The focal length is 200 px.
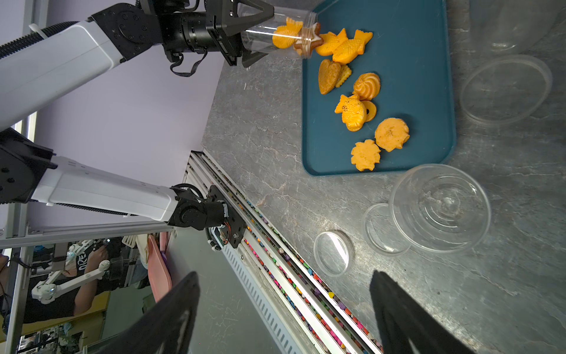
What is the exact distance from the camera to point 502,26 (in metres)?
0.22

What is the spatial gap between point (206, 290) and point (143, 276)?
90.7cm

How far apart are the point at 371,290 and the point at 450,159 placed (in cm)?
22.1

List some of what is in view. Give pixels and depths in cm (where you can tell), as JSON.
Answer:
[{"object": "teal tray", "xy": [413, 76], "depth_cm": 26.8}, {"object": "clear jar", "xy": [276, 30]}]

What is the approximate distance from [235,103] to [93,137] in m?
0.40

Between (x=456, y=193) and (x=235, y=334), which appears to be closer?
(x=456, y=193)

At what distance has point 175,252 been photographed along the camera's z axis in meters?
0.76

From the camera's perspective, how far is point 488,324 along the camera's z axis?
206mm

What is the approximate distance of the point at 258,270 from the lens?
445 mm

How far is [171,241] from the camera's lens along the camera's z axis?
80.5cm

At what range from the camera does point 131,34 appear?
0.909ft

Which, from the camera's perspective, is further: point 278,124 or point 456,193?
point 278,124

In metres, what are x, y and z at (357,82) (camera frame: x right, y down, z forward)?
(0.113, -0.130, 0.309)

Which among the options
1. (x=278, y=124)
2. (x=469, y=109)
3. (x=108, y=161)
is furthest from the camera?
(x=108, y=161)

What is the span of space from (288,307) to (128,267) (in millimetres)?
1184

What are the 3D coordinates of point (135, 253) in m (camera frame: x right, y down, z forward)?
(-0.836, 0.425, 1.113)

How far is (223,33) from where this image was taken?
0.29 m

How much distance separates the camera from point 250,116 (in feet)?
1.70
